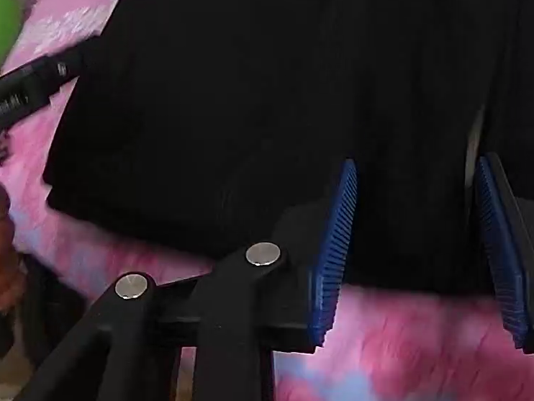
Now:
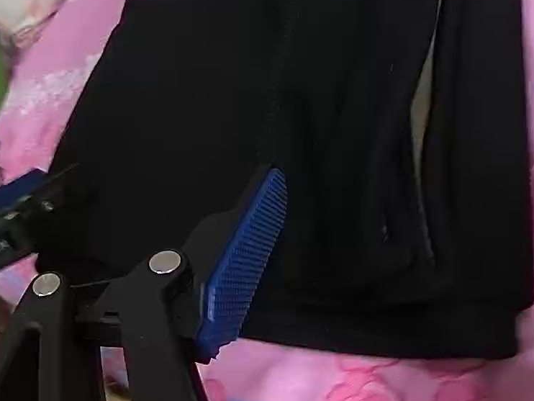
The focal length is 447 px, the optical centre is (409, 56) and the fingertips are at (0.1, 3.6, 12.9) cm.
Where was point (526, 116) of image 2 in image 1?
out of view
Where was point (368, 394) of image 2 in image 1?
[406, 341]
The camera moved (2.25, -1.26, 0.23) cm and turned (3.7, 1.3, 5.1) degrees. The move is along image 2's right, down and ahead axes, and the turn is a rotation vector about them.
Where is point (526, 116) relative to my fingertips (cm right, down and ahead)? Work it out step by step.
In image 1: out of view, so can't triangulate
Depth by eye ≈ 17.8 cm
Right of the camera ≈ 4.8 cm
Down from the camera ≈ 2.5 cm
From the fingertips = (right, down, depth) - fingertips = (4.8, 2.5, 17.8) - (0.1, 3.6, 12.9) = (4.7, -1.1, 4.9) cm
Would the fingertips close on that exact spot? no
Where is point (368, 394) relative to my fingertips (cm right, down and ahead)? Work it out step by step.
In image 1: (406, 341)
Lens distortion: too large to triangulate
Depth by eye ≈ 13.5 cm
Right of the camera ≈ -1.6 cm
Down from the camera ≈ 13.1 cm
From the fingertips = (right, down, depth) - fingertips = (-1.6, 13.1, 13.5) - (0.1, 3.6, 12.9) = (-1.7, 9.5, 0.6) cm
Would the fingertips close on that exact spot? no
